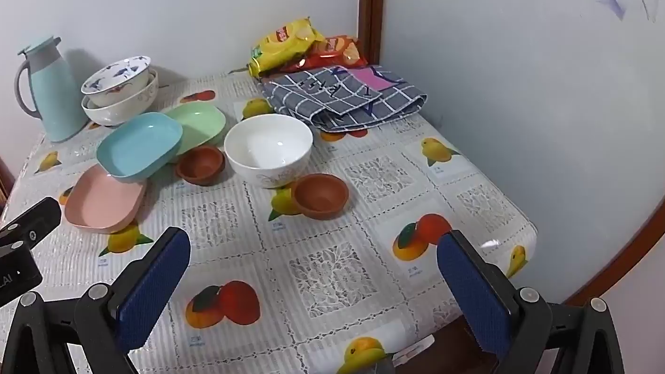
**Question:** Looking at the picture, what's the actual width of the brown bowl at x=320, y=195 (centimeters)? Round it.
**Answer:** 7

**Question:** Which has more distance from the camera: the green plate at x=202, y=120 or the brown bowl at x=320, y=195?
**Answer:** green plate

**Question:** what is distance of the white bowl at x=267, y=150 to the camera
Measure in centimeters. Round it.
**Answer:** 44

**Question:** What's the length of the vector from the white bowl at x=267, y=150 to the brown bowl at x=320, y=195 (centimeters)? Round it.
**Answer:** 12

